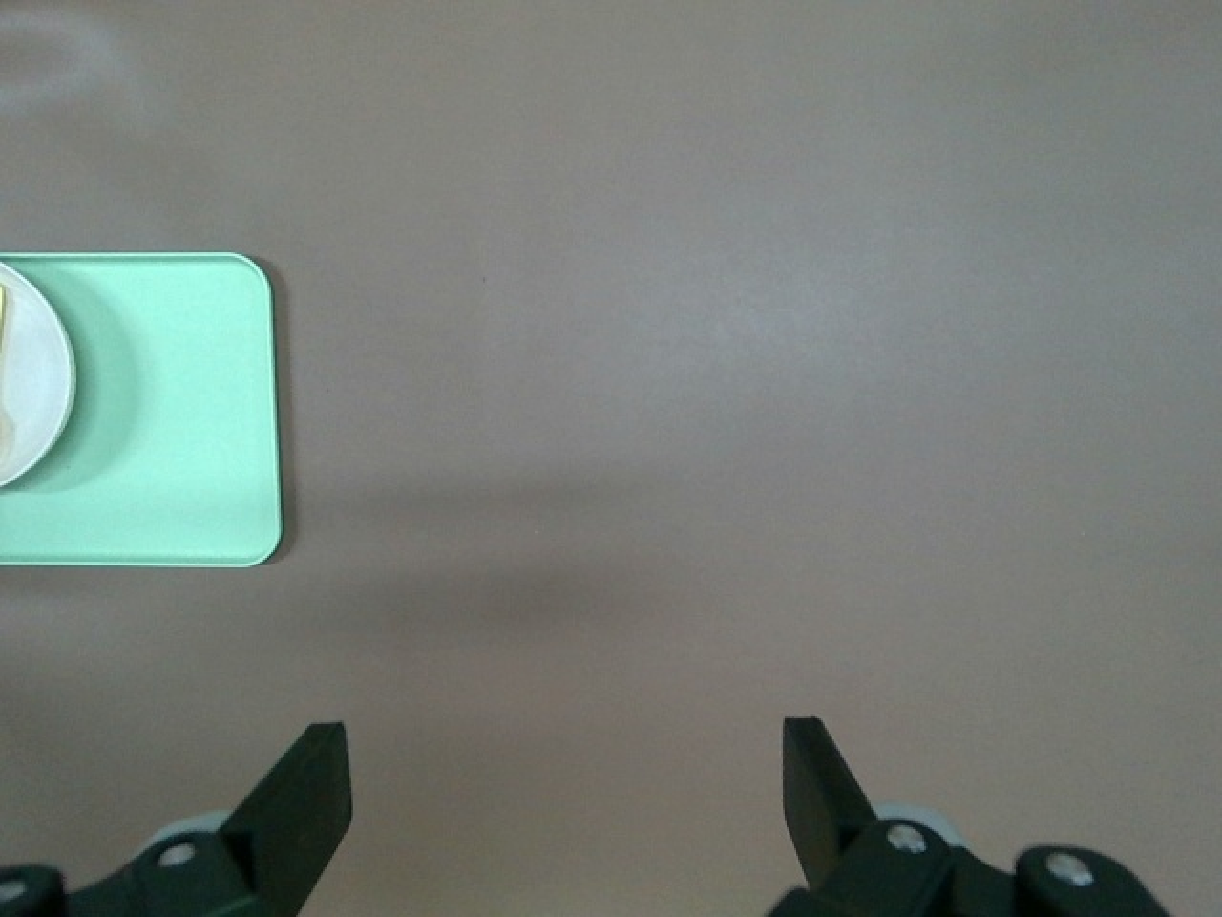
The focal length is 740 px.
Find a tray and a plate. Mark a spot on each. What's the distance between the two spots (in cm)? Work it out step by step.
Tray: at (159, 476), depth ≈ 63.3 cm
Plate: at (35, 352), depth ≈ 62.4 cm
Difference in the image plane ≈ 14.6 cm
Depth difference = 63.3 - 62.4 = 0.9 cm
Total distance = sqrt(difference in the image plane^2 + depth difference^2) = sqrt(14.6^2 + 0.9^2) = 14.6 cm
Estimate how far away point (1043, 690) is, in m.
0.628
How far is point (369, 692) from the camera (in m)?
0.649
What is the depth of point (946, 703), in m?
0.632
